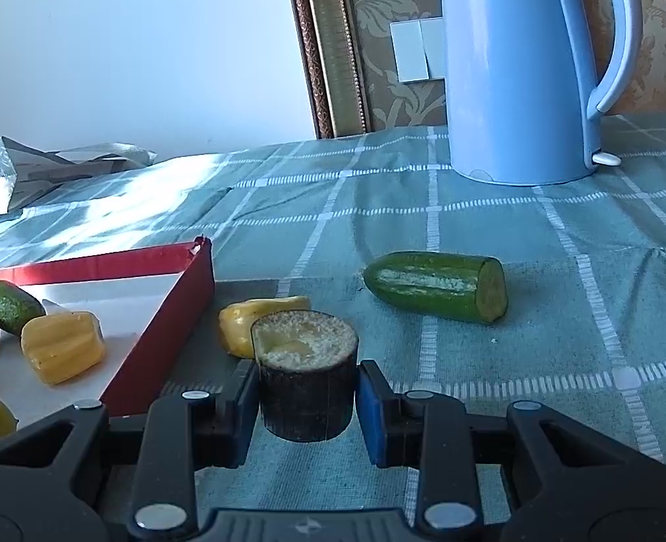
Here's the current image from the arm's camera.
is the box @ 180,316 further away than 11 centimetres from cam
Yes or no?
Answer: yes
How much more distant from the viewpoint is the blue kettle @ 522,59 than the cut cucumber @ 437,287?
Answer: 11.9 centimetres
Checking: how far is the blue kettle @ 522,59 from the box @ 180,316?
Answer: 32.8 centimetres
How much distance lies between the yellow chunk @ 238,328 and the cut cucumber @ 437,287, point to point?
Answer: 10.0 centimetres
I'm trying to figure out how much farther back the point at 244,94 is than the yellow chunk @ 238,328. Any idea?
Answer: 49.7 centimetres
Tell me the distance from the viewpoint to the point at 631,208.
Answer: 32.4 centimetres
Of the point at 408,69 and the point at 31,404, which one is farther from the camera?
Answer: the point at 408,69
